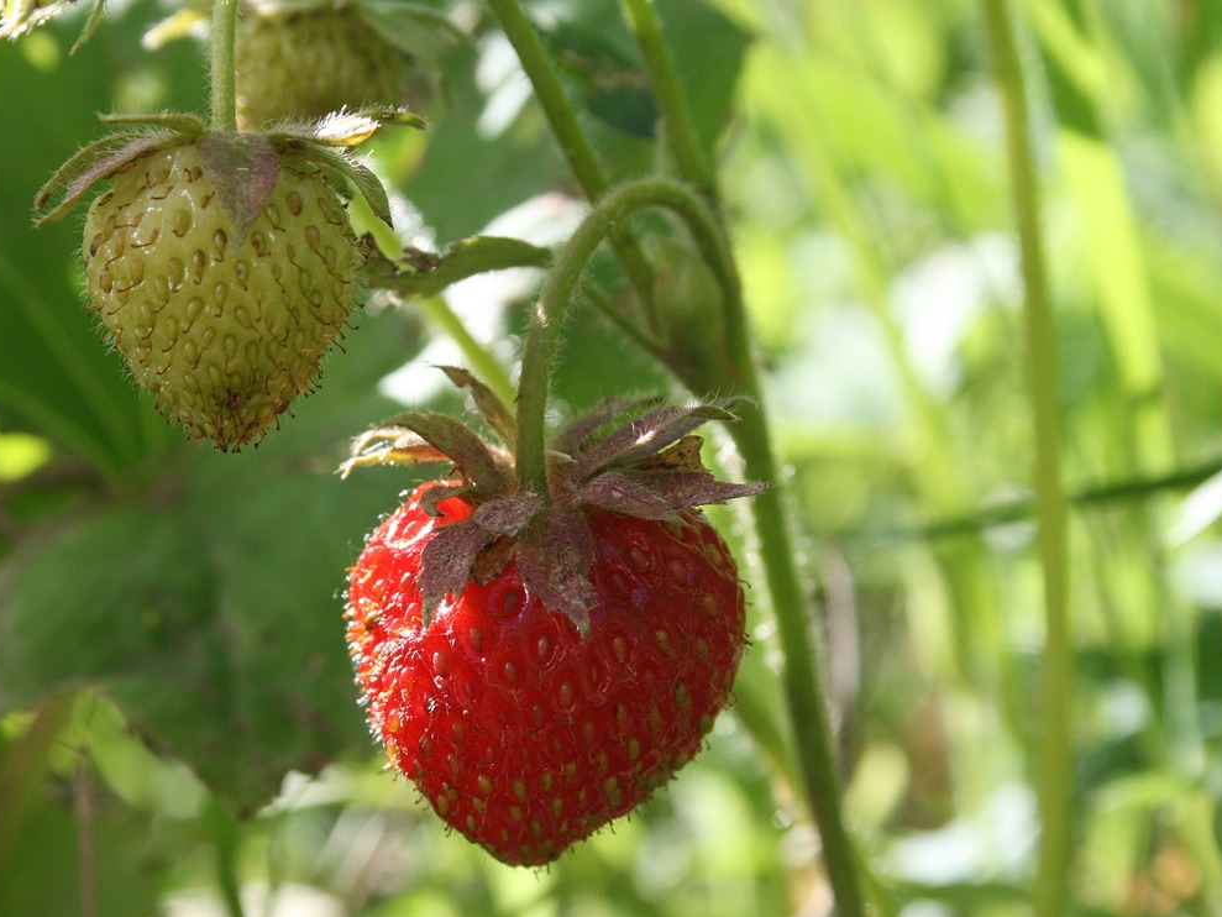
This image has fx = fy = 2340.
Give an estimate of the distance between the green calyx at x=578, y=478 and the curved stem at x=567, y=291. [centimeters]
0.9 cm or so.
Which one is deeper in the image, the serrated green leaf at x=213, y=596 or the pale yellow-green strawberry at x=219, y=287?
Probably the serrated green leaf.
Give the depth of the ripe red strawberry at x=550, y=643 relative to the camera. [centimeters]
10.8 cm from the camera.
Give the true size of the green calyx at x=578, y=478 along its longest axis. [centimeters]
I make the green calyx at x=578, y=478 about 2.0 cm.
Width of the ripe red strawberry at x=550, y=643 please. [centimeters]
My estimate is 2.1 cm.
